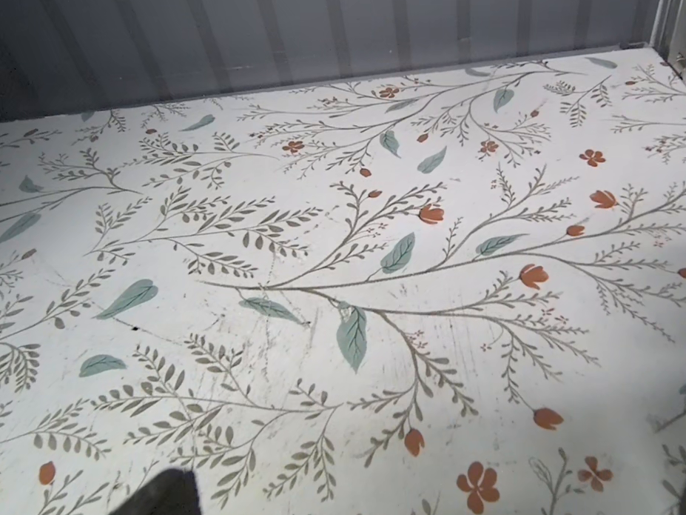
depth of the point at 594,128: 323 mm
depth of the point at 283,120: 402 mm
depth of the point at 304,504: 208 mm
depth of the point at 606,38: 424 mm
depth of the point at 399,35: 438 mm
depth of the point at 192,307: 291 mm
